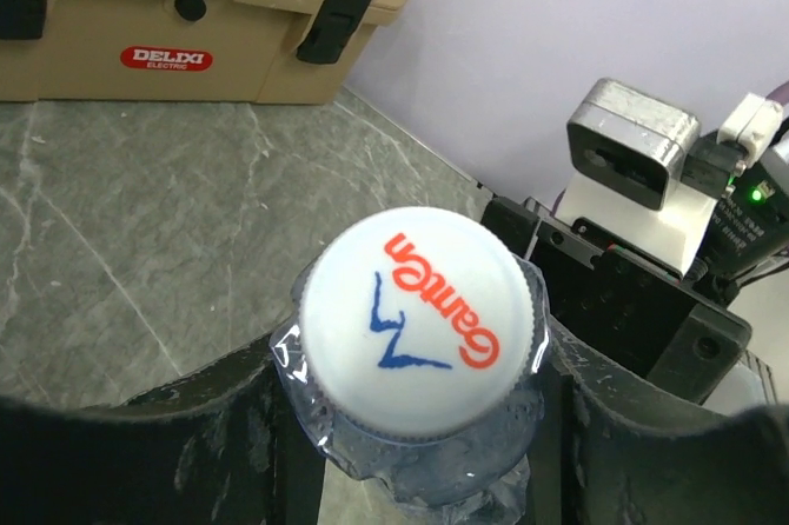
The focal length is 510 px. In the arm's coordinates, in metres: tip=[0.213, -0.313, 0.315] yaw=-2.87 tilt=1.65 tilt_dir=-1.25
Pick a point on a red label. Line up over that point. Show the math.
Red label: pixel (141, 57)
Where the gripper would land: below the image
Offset right in the image ≈ -0.193 m
Offset up in the image ≈ 0.337 m
Image right, in the arm's axes = (cos(yaw), sin(yaw)) = (cos(-2.87), sin(-2.87)) = (-0.963, -0.268)
Image up, in the arm's axes = (-sin(yaw), cos(yaw)) = (0.268, -0.963)
Move = offset right * image right + offset up * image up = -0.193 * (-0.963, -0.268) + 0.337 * (0.268, -0.963) = (0.276, -0.273) m
Goal = tip + move = (0.213, -0.313) + (0.276, -0.273) = (0.489, -0.586) m
Length of the move = sqrt(0.276^2 + (-0.273)^2) = 0.388 m
Lined up to begin with (within 0.02 m)? 0.388 >= 0.02, so no
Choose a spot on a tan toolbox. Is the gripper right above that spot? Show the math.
Tan toolbox: pixel (83, 30)
Where the gripper would land: below the image
Offset right in the image ≈ -0.224 m
Offset up in the image ≈ 0.301 m
Image right, in the arm's axes = (cos(yaw), sin(yaw)) = (cos(-2.87), sin(-2.87)) = (-0.963, -0.268)
Image up, in the arm's axes = (-sin(yaw), cos(yaw)) = (0.268, -0.963)
Move = offset right * image right + offset up * image up = -0.224 * (-0.963, -0.268) + 0.301 * (0.268, -0.963) = (0.296, -0.230) m
Goal = tip + move = (0.213, -0.313) + (0.296, -0.230) = (0.509, -0.543) m
Length of the move = sqrt(0.296^2 + (-0.230)^2) = 0.375 m
Lined up (within 0.02 m)? 0.375 >= 0.02, so no
